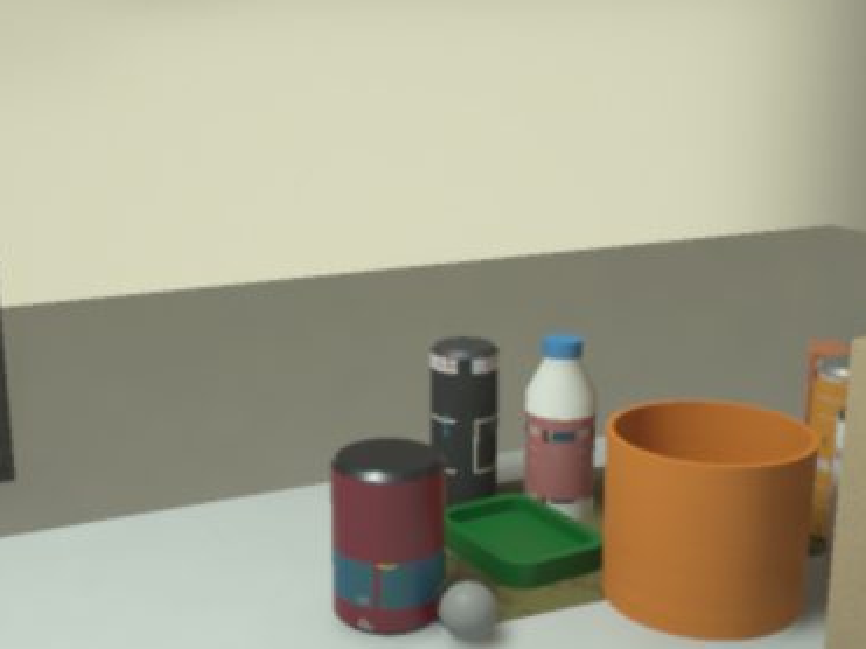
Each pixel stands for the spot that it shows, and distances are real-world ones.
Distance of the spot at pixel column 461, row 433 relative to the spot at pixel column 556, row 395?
7.8 cm
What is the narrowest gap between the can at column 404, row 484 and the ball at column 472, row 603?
0.6 cm
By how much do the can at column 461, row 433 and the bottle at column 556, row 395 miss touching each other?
2.1 cm
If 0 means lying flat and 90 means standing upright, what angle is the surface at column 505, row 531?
1°
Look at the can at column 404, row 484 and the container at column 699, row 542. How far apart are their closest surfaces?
10.8 cm
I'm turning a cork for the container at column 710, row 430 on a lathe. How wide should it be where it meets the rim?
12.6 cm
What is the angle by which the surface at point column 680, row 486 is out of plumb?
1°
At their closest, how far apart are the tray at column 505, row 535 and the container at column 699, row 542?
0.7 cm
